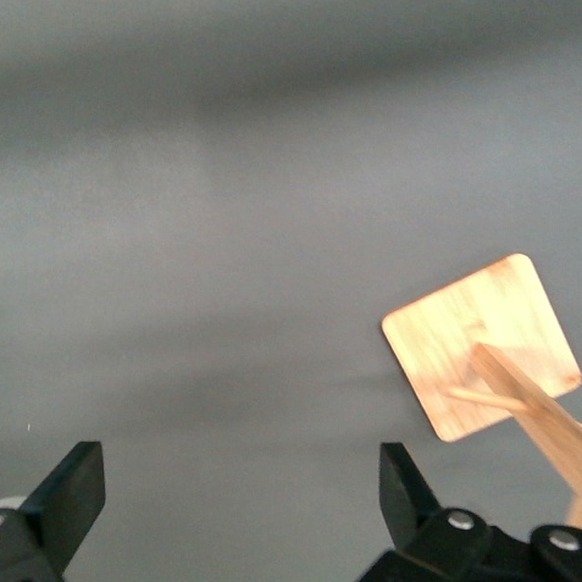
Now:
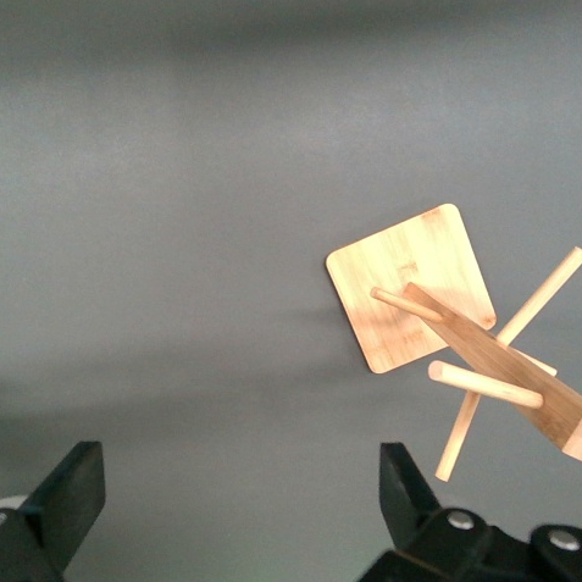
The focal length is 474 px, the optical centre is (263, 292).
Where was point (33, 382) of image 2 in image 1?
hidden
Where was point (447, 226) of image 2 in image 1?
[518, 279]
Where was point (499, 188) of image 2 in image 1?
[578, 231]
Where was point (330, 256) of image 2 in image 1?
[385, 319]
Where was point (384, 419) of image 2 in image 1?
[456, 488]
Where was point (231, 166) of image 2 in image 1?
[271, 229]
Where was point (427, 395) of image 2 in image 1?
[504, 461]
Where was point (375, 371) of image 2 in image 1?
[443, 438]
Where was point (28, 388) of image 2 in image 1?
hidden
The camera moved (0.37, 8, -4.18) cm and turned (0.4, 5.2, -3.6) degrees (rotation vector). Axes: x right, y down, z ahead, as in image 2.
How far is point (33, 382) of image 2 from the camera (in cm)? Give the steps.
Match in image 1: hidden, so can't triangulate
Depth by eye ≈ 58.9 cm
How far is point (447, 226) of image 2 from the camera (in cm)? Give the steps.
Match in image 1: (518, 279)
Lens distortion: small
Without the rotation = (518, 279) rotated by (-0.4, -5.2, 3.6) degrees = (465, 297)
Parallax in y = 297 - 226 = 71 px
Pixels from centre = 297 - 292 = 5 px
Depth = (focal length * move down - pixels from centre * move ahead) / parallax = (474 * 8 - 5 * (-4.18)) / 71 = (3792 - (-20.9)) / 71 = 3812.9 / 71 = 53.7 cm
